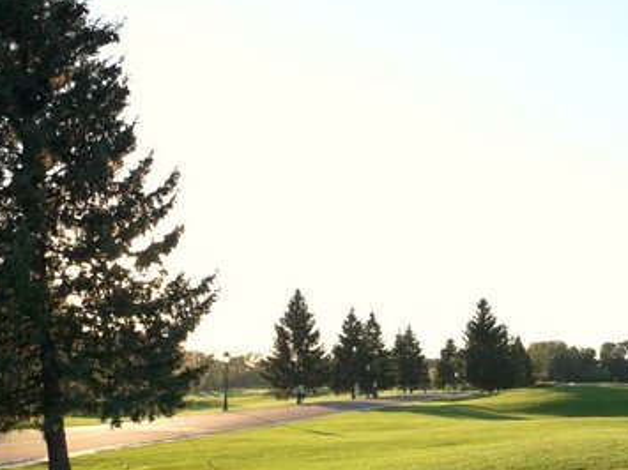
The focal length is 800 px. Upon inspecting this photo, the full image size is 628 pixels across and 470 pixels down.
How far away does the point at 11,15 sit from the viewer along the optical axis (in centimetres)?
1785

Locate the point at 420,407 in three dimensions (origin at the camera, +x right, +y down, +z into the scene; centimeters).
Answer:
(675, 1096, 5117)

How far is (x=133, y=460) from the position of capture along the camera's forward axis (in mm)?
24294

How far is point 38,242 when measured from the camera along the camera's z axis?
686 inches

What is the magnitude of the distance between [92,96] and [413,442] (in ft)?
41.7

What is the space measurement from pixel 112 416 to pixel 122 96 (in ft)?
23.3

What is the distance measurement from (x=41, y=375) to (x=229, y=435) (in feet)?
52.4

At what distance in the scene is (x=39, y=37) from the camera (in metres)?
18.1

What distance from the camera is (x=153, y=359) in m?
17.3

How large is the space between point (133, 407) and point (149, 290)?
2621mm

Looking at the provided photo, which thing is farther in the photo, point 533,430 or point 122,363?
point 533,430

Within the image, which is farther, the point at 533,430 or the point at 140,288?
the point at 533,430

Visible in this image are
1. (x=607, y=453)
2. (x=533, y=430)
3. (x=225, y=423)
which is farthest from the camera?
(x=225, y=423)

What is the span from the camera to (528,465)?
13.8m

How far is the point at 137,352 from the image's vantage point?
56.8 ft

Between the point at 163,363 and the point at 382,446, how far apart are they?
310 inches

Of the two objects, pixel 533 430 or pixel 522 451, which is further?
pixel 533 430

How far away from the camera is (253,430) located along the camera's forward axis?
35792mm

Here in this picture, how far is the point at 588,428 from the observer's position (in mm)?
23525

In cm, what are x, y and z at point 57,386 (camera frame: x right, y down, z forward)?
(-545, 321, 1723)

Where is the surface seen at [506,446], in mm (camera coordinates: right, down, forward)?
(4253, 4661, 17729)

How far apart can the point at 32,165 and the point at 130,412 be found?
5574 millimetres

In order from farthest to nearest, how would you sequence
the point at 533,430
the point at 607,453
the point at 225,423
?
1. the point at 225,423
2. the point at 533,430
3. the point at 607,453
